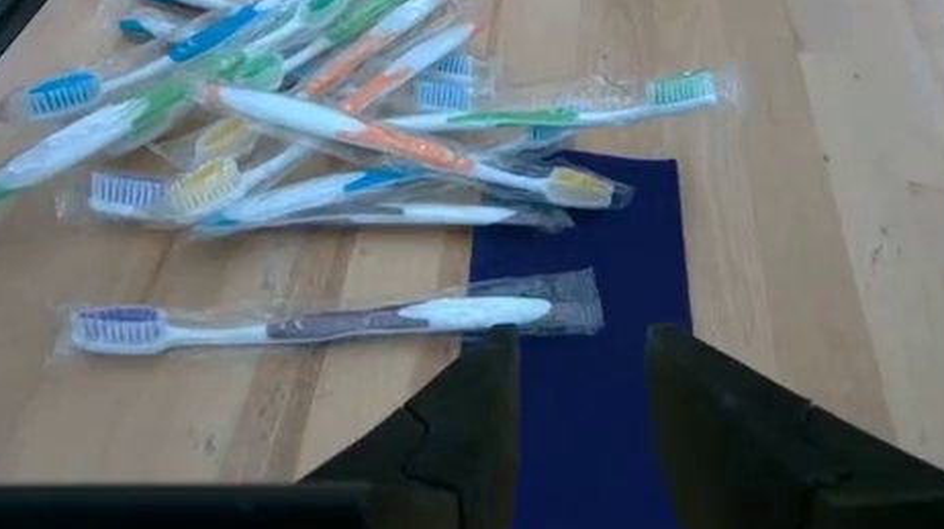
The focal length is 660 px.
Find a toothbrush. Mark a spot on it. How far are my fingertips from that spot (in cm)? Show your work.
Where the fingertips would meet: pixel (579, 348), depth ≈ 10.9 cm
Toothbrush: pixel (115, 331), depth ≈ 23.2 cm
Forward = object depth − fingertip depth = 23.2 − 10.9 = 12.3 cm
Right of the fingertips ≈ -15.2 cm
Down from the fingertips ≈ 1.5 cm
Straight-line distance = √(forward² + right² + down²) = √(12.3² + (-15.2)² + 1.5²) = 19.6 cm
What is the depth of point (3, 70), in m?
0.305
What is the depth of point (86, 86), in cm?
27.3
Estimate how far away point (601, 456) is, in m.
0.246
